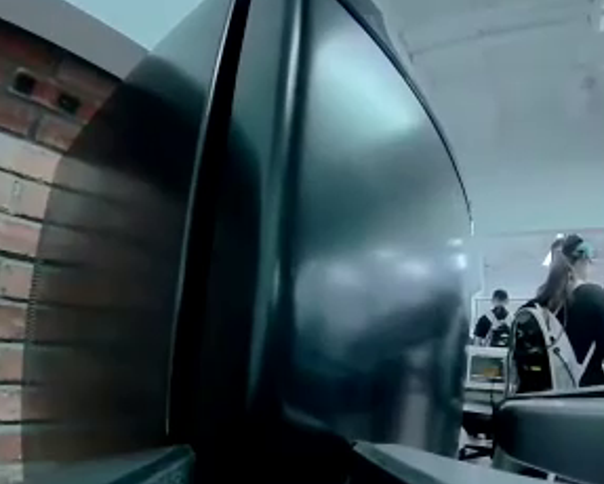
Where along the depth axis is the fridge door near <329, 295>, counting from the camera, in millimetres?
97 mm
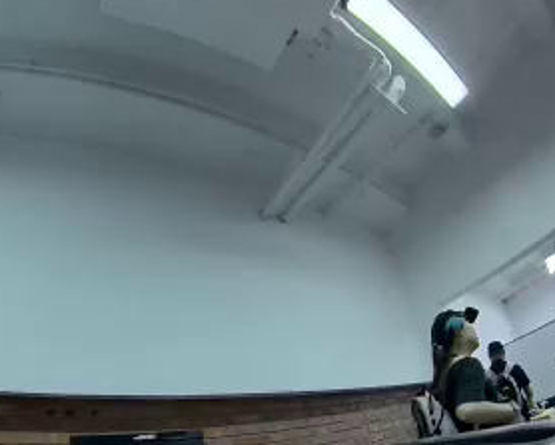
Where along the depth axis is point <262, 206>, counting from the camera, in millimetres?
2586 mm
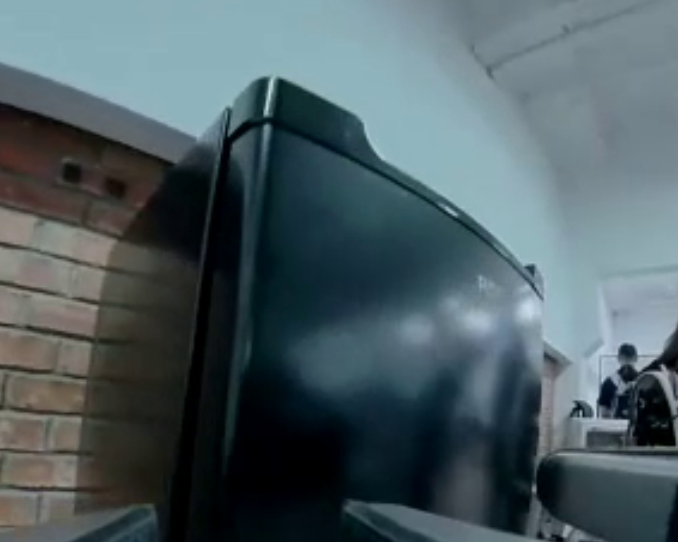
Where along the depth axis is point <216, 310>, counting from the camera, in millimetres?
152 mm
